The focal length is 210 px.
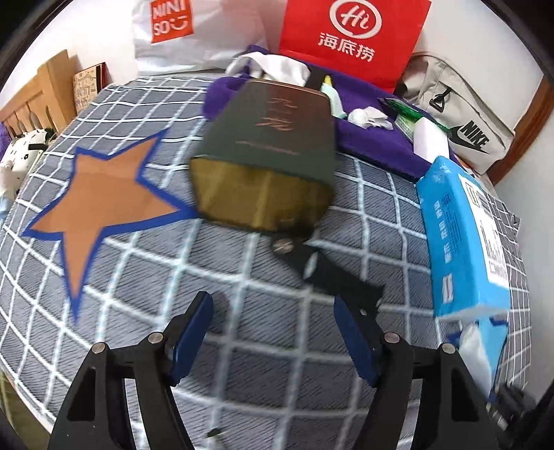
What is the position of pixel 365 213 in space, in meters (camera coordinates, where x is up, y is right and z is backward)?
(0.024, 0.080, -0.174)

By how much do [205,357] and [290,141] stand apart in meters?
0.13

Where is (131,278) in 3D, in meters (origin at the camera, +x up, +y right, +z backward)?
(-0.025, -0.093, -0.115)

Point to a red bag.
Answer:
[350,37]

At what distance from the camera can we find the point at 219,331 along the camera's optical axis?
11.2 cm

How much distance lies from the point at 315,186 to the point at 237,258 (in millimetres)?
68

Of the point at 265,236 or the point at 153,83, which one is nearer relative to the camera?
the point at 265,236

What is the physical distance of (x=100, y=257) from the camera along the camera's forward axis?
116 mm

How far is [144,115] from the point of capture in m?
0.20

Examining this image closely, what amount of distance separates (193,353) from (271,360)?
51 mm

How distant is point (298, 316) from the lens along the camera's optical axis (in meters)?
0.12

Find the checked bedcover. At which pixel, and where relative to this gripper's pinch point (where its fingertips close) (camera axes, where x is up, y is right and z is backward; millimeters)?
(242, 283), offset (8, -19, 2)

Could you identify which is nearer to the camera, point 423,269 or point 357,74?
point 423,269

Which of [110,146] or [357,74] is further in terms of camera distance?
[357,74]

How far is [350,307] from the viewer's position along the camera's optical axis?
0.09 metres

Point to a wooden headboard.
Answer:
(31, 93)

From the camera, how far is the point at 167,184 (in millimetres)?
153

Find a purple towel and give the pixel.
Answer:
(374,131)

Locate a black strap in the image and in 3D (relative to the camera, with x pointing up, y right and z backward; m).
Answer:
[325,266], at (-0.018, 0.036, -0.143)

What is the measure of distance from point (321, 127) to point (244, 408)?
17.6 centimetres

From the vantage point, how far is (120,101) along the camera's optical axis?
7.99 inches

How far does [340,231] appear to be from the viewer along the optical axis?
6.22 inches

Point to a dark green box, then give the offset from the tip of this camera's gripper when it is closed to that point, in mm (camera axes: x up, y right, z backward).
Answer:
[270,162], offset (71, -1, 35)
